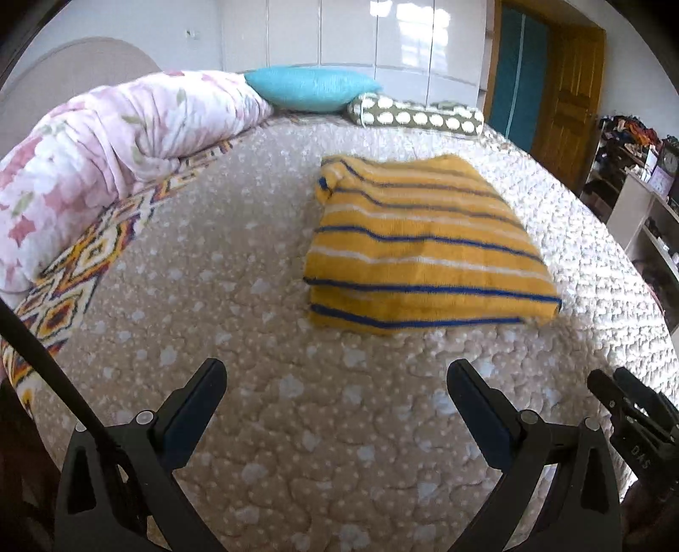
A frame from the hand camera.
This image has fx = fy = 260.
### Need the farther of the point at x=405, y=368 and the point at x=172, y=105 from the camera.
the point at x=172, y=105

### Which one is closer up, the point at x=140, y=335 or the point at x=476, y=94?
the point at x=140, y=335

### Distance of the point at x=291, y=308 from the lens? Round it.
roughly 20 cm

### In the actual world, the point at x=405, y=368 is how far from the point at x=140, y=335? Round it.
roughly 20 cm

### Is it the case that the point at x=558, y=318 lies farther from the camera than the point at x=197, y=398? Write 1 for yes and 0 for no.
1

